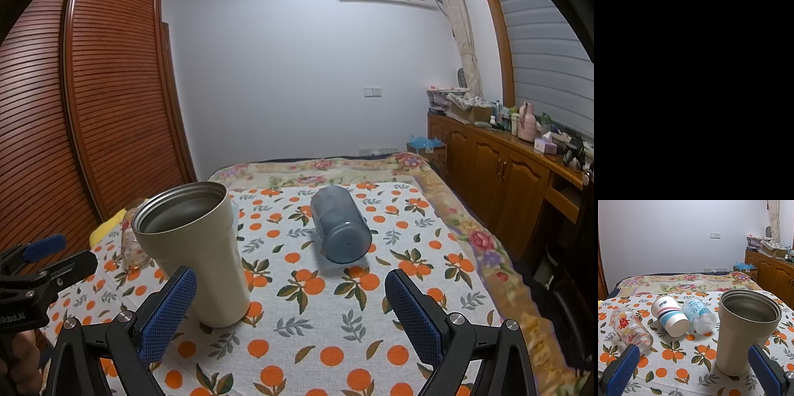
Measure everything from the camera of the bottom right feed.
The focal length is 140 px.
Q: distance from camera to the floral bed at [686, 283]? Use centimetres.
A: 131.4 centimetres from the camera.
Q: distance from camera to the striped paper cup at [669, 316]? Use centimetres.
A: 28.9 centimetres from the camera.
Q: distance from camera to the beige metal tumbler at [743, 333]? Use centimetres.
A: 15.6 centimetres from the camera.
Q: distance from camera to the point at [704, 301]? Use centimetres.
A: 46.1 centimetres from the camera.
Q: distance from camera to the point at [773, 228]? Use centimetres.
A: 181.8 centimetres from the camera.
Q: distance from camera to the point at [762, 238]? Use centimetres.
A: 187.0 centimetres from the camera.
